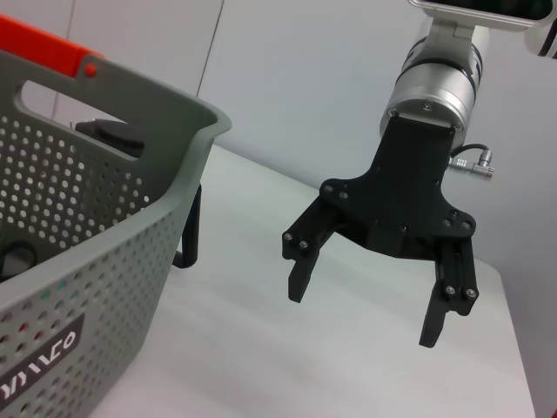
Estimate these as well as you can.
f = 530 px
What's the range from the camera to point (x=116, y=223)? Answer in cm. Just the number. 41.6
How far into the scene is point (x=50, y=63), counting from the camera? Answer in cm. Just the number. 39.2
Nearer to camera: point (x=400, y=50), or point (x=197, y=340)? point (x=197, y=340)
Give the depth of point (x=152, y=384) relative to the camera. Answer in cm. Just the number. 38.0
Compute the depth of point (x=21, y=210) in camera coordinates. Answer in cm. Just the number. 43.4
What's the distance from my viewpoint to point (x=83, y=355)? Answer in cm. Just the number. 27.3
